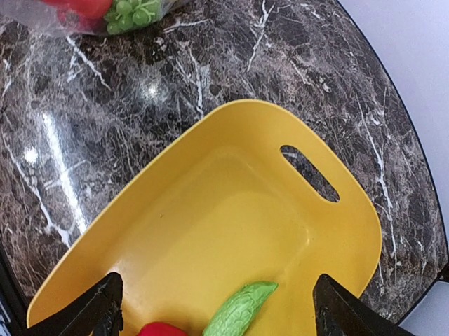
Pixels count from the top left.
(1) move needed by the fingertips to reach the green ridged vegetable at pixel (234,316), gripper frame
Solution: 1.8 cm to the right, 15.9 cm down, 7.5 cm forward
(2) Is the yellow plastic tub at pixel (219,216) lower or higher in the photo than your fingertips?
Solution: higher
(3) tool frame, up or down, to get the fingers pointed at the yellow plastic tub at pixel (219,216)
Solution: down
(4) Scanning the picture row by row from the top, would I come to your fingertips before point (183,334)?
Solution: yes
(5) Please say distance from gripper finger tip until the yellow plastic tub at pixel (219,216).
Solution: 18.5 cm
